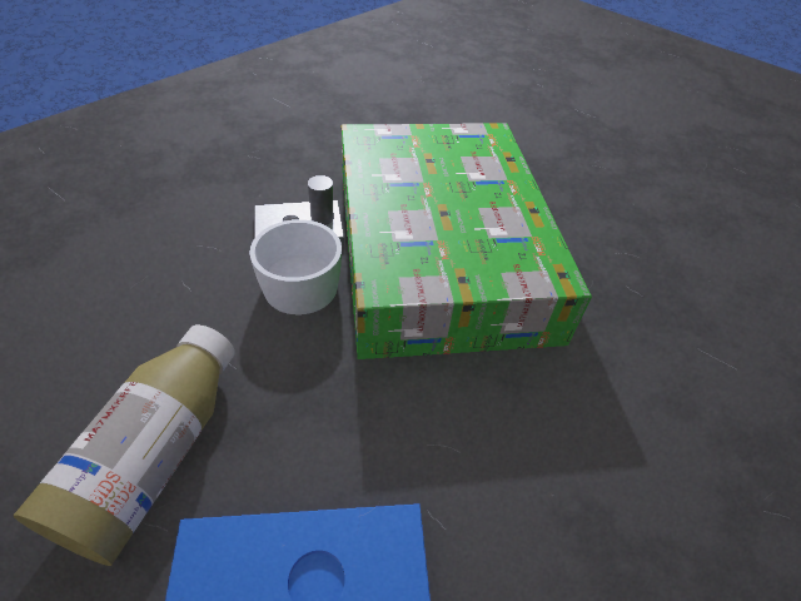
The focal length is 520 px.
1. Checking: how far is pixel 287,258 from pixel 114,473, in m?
0.19
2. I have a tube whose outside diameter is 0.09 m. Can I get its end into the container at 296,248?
no
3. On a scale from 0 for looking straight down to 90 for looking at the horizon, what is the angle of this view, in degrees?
42
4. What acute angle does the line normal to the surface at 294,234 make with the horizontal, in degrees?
4
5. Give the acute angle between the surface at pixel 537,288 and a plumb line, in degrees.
90
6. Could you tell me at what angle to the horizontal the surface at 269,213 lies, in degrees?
0
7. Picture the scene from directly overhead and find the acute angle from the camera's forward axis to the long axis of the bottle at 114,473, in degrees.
15
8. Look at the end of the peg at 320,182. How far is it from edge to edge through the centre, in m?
0.02
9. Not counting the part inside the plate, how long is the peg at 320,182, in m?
0.03
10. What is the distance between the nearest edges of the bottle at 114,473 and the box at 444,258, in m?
0.07
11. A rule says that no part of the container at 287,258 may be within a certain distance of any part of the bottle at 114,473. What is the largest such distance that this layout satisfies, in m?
0.05
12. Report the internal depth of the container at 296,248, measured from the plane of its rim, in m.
0.03
